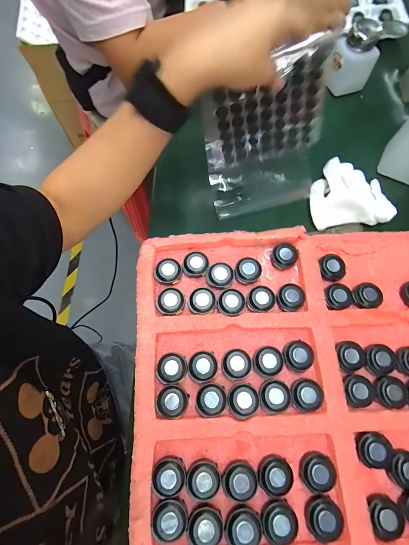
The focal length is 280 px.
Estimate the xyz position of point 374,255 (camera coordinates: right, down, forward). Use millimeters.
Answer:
(196, -19, 323)

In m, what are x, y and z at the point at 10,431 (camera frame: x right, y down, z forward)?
(-0.118, 0.097, 0.165)

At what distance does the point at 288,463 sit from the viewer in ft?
0.810

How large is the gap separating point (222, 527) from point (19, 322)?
23.0cm

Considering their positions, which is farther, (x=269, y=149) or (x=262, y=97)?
(x=269, y=149)

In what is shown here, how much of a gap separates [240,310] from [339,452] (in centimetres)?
15.3

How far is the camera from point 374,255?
323 millimetres

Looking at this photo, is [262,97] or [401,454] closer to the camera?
[401,454]

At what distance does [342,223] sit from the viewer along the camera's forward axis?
1.143 ft

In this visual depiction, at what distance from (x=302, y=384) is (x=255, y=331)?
67 mm

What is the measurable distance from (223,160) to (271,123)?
0.225ft

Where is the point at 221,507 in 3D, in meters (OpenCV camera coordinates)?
(0.015, 0.205, 0.235)

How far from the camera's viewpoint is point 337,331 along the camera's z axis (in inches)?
11.41

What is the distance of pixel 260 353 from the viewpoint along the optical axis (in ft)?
0.896

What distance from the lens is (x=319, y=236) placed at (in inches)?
13.14

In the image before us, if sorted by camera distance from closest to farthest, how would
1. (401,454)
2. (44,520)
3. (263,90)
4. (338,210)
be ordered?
1. (44,520)
2. (401,454)
3. (263,90)
4. (338,210)

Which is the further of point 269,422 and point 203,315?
point 203,315

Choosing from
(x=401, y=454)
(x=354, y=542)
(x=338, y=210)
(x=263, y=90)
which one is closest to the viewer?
(x=354, y=542)

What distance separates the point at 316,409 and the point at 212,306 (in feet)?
0.454

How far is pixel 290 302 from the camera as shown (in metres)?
0.292

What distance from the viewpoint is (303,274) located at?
307mm

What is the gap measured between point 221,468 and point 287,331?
0.144m

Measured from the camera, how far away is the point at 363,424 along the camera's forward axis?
252mm
